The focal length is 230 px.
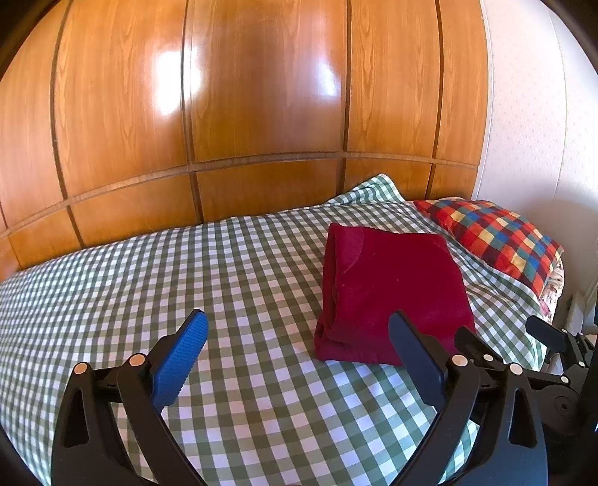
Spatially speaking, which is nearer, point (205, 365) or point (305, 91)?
point (205, 365)

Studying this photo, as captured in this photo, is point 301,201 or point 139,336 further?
point 301,201

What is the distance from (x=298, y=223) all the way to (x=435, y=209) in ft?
1.195

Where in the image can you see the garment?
[392, 295]

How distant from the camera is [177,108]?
0.379m

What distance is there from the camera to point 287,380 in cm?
22.4

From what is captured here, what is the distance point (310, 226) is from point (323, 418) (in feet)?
1.212

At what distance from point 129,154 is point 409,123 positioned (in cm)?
74.1

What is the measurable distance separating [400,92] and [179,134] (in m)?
0.571

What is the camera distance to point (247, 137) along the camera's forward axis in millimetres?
465

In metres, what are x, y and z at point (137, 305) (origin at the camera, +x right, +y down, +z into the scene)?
(-0.256, 0.090, 0.291)

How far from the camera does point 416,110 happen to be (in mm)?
525

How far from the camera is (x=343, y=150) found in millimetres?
546

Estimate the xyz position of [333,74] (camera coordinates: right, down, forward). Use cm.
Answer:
(7.9, -40.7, 42.4)

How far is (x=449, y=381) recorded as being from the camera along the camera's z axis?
0.061 meters

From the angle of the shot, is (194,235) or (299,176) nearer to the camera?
(194,235)

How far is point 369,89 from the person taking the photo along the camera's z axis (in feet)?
1.522

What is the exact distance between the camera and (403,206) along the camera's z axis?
0.585 m
